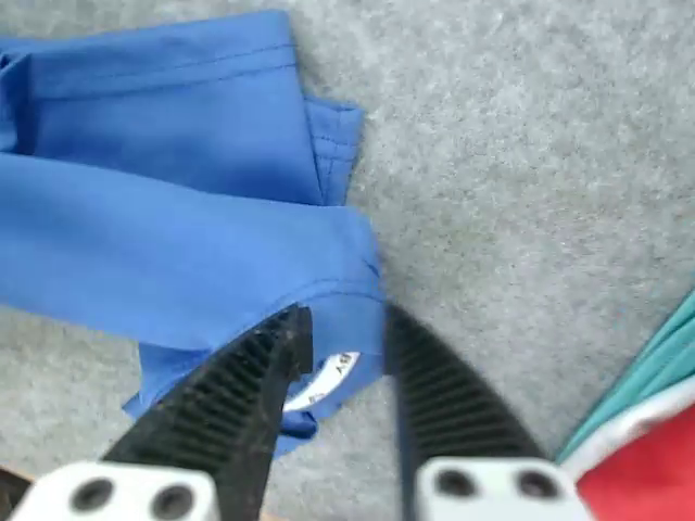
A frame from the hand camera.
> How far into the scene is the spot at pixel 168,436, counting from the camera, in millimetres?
86 mm
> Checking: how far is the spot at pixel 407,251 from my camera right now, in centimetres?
19.9 cm
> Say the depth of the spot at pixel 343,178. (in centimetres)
18.6 cm
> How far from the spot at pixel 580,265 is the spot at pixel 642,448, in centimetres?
7.4 cm
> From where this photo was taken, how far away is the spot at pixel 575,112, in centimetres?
17.5 cm
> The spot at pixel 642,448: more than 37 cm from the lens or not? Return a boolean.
false
